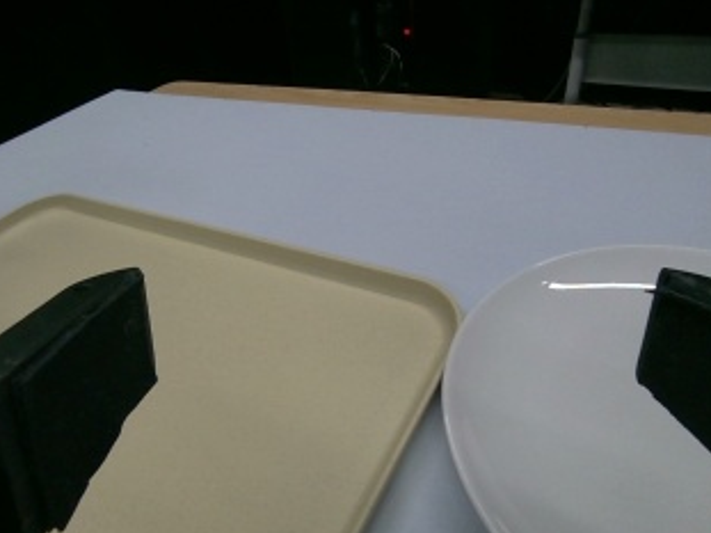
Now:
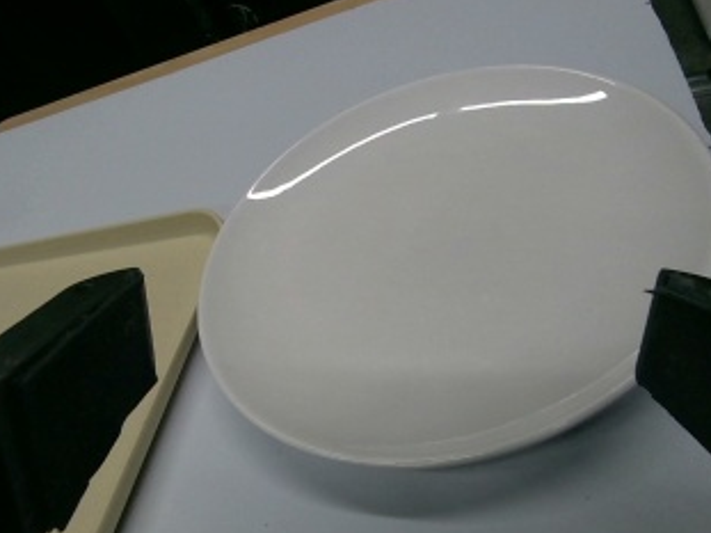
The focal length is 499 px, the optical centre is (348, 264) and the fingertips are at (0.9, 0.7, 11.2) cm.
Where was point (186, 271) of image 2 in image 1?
[397, 333]
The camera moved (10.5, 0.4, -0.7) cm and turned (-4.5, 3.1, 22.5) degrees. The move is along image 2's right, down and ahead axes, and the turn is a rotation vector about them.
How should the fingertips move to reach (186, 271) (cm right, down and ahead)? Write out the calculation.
Same point in image 1: (397, 333)
Lens distortion: small
With the camera's turn undone = (397, 333) rotated by (4.5, -3.1, -22.5) degrees = (385, 276)
Shift in x = 385 - 186 = 199 px
Pixels from centre = 385 - 348 = 37 px
Depth = (focal length × move right - pixels from centre × move ahead) / shift = (499 × 10.5 - 37 × (-0.7)) / 199 = (5239.5 - (-25.9)) / 199 = 5265.4 / 199 = 26.5 cm
Right of the camera = (x - centre x) × depth / focal length = (186 - 348) × 26.5 / 499 = -8.6 cm
Down from the camera = (y - centre y) × depth / focal length = (271 - 264) × 26.5 / 499 = 0.4 cm
Offset = (right, down, depth) - fingertips = (-8.6, 0.4, 26.5) - (0.9, 0.7, 11.2) = (-9.5, -0.3, 15.3) cm
If I closed now, would that point be between the fingertips? no
